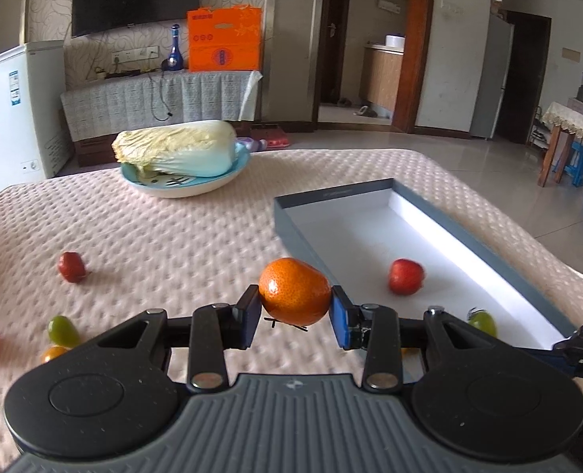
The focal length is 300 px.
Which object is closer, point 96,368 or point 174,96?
point 96,368

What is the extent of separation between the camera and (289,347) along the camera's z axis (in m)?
0.22

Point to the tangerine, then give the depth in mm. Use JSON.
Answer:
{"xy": [295, 297], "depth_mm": 132}

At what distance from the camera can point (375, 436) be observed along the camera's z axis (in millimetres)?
45

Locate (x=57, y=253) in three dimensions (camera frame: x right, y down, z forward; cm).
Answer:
(-28.0, 2.5, 27.2)

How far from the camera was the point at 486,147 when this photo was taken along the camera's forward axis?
2.60 metres

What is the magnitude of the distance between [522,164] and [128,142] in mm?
3342

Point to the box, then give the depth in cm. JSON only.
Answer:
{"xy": [453, 228], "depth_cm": 29.8}

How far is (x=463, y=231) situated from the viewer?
286 mm

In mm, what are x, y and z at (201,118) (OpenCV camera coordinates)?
(-532, -686, 1580)

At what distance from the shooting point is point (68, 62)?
53.24 inches

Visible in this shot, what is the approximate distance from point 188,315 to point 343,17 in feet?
11.95

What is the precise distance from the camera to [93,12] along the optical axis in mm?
1175

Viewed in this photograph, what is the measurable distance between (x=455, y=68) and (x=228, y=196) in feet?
9.44

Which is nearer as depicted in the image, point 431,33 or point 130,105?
point 130,105

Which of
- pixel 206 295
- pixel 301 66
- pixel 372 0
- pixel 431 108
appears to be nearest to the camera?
pixel 206 295

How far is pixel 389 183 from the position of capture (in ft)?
1.24

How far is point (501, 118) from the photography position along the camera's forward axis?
118.68 inches

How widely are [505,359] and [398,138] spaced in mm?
2646
